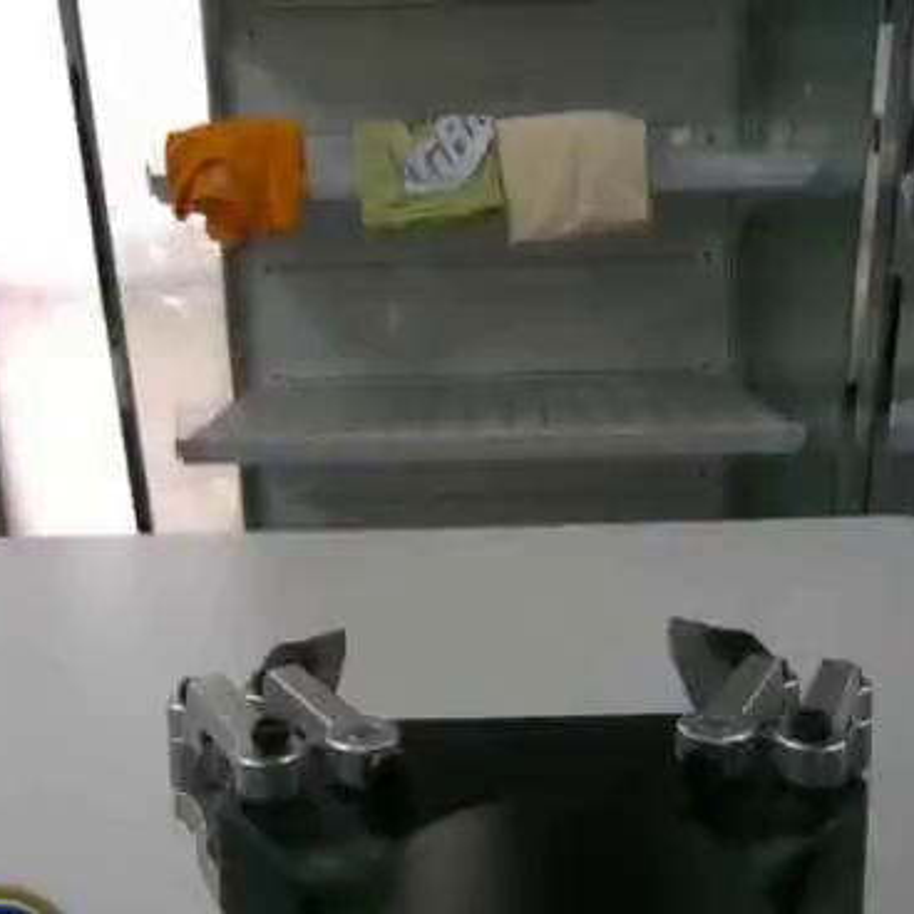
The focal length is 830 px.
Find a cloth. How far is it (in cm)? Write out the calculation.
Location: (239, 160)
Edge pixels: (170, 181), (304, 181)
Span in pixels = 304 - 170 = 134 px
True span ≈ 18.0 cm
Distance = focal length × true span / span in pixels = 830 × 18.0 / 134 = 111.5 cm
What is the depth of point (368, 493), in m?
1.572
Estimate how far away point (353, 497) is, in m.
1.576
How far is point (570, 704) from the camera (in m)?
0.412
